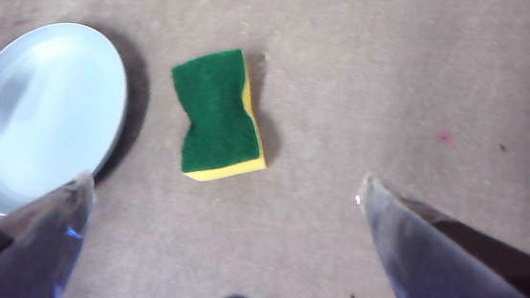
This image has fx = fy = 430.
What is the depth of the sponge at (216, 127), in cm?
36.6
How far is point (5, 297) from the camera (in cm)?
8.0
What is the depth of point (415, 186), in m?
0.315
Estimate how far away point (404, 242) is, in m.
0.100
